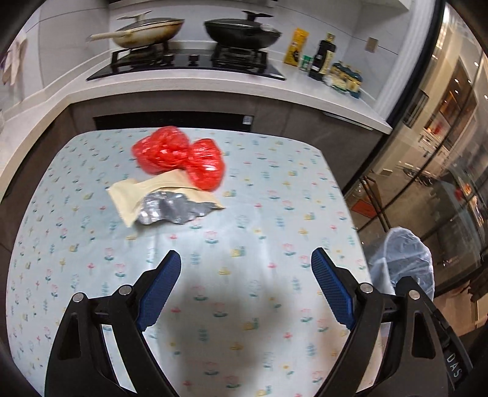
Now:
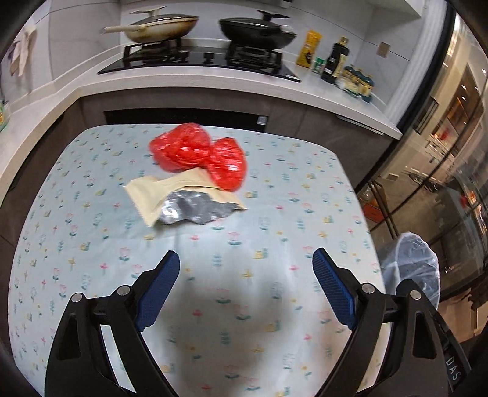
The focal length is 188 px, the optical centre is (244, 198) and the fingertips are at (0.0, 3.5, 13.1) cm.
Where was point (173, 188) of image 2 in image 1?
[150, 189]
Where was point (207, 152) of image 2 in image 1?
[185, 153]
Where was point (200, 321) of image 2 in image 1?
[178, 317]
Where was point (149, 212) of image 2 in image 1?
[128, 213]
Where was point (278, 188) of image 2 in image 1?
[257, 186]
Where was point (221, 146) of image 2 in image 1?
[199, 147]
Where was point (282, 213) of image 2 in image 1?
[261, 211]
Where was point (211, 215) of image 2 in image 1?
[189, 215]
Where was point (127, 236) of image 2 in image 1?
[111, 237]
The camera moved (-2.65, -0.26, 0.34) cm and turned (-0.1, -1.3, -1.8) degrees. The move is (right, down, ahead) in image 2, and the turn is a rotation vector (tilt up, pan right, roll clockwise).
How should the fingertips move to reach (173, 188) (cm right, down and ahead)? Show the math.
In image 1: (150, 189)
Lens distortion: too large to triangulate
Depth by eye ≈ 20.7 cm
Right of the camera ≈ -8.3 cm
Down from the camera ≈ -1.2 cm
Offset = (right, down, depth) - fingertips = (-8.3, -1.2, 20.7) - (0.0, 3.5, 13.1) = (-8.3, -4.7, 7.6) cm
If I closed now, would that point be between the fingertips? no
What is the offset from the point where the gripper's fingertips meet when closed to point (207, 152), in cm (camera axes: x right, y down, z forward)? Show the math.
In image 1: (185, 153)
Lens distortion: too large to triangulate
Depth by eye ≈ 27.4 cm
Right of the camera ≈ -5.7 cm
Down from the camera ≈ -6.9 cm
Offset = (right, down, depth) - fingertips = (-5.7, -6.9, 27.4) - (0.0, 3.5, 13.1) = (-5.7, -10.4, 14.3) cm
If I closed now, would that point be between the fingertips? no
